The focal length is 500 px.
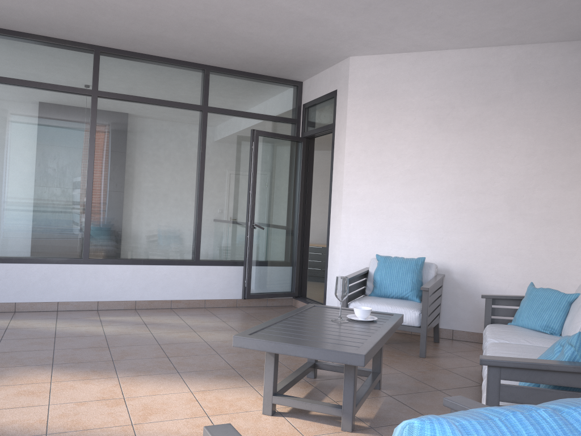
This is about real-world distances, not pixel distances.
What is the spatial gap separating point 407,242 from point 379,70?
1831mm

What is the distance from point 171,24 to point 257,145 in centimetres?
170

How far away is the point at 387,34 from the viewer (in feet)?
15.6

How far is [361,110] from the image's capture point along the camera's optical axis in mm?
5385

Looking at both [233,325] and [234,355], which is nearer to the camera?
[234,355]

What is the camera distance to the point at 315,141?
9.39 m

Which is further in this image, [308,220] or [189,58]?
[308,220]

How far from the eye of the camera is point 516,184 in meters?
4.82

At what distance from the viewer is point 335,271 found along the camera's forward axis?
18.1 ft

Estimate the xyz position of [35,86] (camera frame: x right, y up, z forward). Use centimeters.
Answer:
(-267, 138, 528)

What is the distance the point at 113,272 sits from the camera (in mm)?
5587

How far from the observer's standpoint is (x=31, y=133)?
5.29 meters

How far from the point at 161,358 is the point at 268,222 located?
2.62m

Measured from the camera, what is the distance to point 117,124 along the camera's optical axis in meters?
5.64

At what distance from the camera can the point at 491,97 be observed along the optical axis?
492 centimetres

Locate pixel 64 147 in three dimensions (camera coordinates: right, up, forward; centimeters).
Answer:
(-243, 75, 542)

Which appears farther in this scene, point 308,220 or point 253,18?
point 308,220

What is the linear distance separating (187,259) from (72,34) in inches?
107

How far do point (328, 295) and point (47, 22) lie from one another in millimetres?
3998

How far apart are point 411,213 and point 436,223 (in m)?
0.27

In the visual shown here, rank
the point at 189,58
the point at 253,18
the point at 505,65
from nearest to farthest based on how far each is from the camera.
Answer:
the point at 253,18 → the point at 505,65 → the point at 189,58

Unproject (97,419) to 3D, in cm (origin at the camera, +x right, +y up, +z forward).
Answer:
(-101, -106, 265)

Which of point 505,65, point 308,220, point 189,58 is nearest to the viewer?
point 505,65
